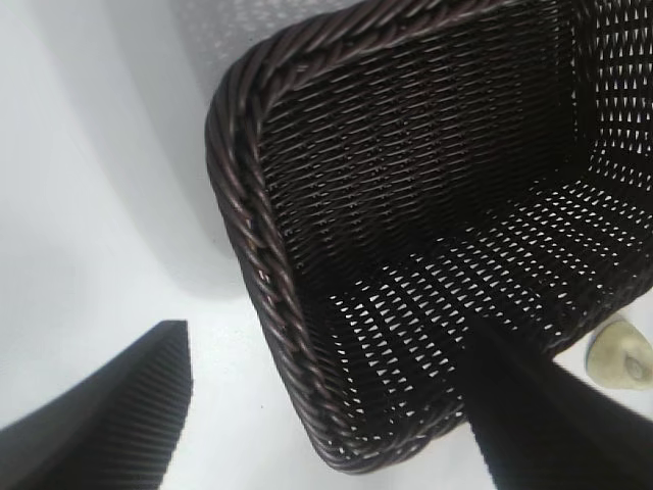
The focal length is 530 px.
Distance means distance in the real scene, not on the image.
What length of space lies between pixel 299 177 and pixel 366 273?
0.077m

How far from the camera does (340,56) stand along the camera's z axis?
6.38 inches

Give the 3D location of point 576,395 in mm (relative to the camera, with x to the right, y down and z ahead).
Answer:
(37, 25, 81)

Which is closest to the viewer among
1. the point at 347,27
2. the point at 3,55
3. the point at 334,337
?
the point at 347,27

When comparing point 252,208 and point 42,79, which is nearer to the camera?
point 252,208

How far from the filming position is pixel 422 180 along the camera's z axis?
0.318m

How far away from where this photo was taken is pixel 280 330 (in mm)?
194

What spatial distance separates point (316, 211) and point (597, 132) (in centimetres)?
20.6

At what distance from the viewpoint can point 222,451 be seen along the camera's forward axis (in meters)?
0.334

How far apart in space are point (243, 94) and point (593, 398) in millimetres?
120

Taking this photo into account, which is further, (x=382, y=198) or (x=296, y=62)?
(x=382, y=198)

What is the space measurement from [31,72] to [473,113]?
234 mm

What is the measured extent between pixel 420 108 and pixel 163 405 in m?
0.239

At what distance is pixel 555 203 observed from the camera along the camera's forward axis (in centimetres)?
35.4

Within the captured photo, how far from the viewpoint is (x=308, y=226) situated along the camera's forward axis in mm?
294

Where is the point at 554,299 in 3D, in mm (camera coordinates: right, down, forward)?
(123, 38, 294)

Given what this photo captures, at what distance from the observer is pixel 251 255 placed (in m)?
0.173

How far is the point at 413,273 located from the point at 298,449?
14.8cm

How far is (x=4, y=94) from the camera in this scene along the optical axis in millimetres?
225

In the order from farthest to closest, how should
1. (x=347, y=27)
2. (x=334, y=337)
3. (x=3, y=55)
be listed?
(x=334, y=337) > (x=3, y=55) > (x=347, y=27)

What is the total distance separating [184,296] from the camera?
0.289 m

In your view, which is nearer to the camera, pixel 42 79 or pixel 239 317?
pixel 42 79

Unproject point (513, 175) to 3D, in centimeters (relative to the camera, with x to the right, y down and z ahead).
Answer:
(11.9, -3.7, 34.7)
